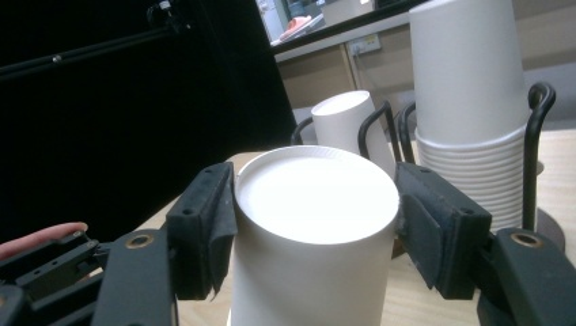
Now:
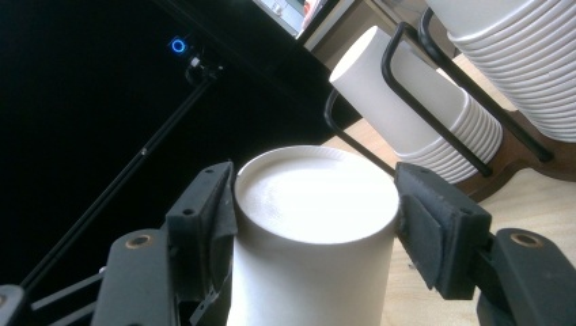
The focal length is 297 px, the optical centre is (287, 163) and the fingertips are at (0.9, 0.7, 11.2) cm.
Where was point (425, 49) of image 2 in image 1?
[399, 134]
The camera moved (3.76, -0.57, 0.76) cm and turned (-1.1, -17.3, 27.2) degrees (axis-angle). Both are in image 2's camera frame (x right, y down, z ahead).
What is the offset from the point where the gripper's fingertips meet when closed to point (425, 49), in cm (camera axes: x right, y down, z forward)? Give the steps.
Same point in image 1: (399, 134)
Lens distortion: small
Corrected for the turn = (399, 134) rotated by (1.1, 17.3, -27.2) degrees = (481, 43)
Parallax in x = 481 - 425 = 56 px
Pixels from centre = 481 - 287 = 194 px
Depth = (focal length × move right - pixels from centre × move ahead) / parallax = (297 × 3.76 - 194 × 0.76) / 56 = (1116.72 - 147.44) / 56 = 969.28 / 56 = 17.3 cm
Right of the camera = (x - centre x) × depth / focal length = (425 - 287) × 17.3 / 297 = 8.0 cm
Down from the camera = (y - centre y) × depth / focal length = (49 - 163) × 17.3 / 297 = -6.6 cm
From the fingertips = (right, down, depth) - fingertips = (8.0, -6.6, 17.3) - (0.9, 0.7, 11.2) = (7.1, -7.3, 6.1) cm
If I closed now, would that point be between the fingertips? no
